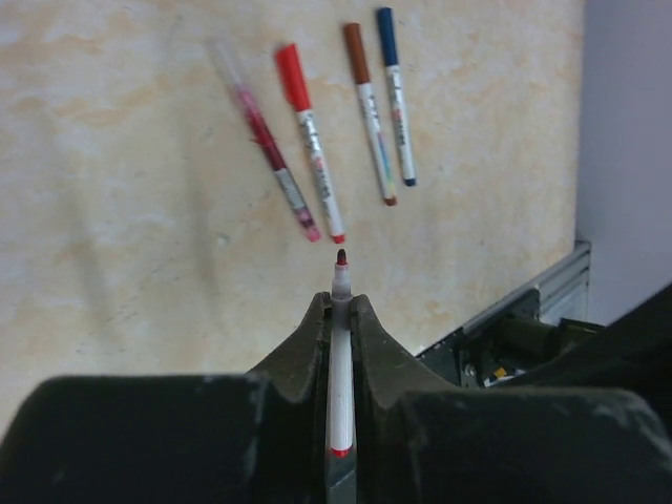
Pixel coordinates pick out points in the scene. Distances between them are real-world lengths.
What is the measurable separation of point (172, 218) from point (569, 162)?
0.586 metres

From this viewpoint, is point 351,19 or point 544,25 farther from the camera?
point 544,25

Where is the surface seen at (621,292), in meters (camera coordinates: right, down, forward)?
(0.472, 0.067, 0.685)

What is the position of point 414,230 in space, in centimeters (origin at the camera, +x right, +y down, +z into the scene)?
(6.8, -2.1, 38.3)

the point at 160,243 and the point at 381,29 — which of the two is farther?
the point at 381,29

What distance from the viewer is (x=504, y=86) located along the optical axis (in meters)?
0.457

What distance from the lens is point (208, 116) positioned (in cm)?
24.1

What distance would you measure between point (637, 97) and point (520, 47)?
0.256m

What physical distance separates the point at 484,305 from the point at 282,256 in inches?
11.84

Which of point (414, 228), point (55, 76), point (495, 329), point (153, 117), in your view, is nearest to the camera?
point (55, 76)

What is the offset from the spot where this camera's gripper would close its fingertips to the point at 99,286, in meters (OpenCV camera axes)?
(-0.129, -0.002, 0.065)

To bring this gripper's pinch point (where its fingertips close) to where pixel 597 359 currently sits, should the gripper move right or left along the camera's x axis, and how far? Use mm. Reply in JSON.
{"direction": "right", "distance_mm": 106}

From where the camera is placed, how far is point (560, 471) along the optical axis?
0.096ft

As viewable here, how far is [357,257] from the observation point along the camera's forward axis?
33.8 centimetres

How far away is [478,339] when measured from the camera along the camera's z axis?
478 mm

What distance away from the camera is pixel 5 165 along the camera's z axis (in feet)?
0.599

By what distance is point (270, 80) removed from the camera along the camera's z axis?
0.264 m

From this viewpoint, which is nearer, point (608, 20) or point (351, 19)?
point (351, 19)

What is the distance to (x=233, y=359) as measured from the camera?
275mm

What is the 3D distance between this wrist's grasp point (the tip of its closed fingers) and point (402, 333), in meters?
0.257

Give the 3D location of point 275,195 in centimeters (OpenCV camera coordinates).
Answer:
(-4.5, -3.9, 27.9)

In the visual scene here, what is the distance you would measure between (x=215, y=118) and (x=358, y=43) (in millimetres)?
125

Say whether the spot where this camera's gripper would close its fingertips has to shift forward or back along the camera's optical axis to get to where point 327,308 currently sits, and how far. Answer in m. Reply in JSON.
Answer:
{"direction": "back", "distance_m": 0.020}

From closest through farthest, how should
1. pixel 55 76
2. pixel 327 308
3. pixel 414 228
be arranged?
pixel 327 308
pixel 55 76
pixel 414 228

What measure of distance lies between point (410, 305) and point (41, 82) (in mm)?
318

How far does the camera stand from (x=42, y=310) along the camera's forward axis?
0.653 ft

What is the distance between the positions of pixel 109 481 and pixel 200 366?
24.7 cm
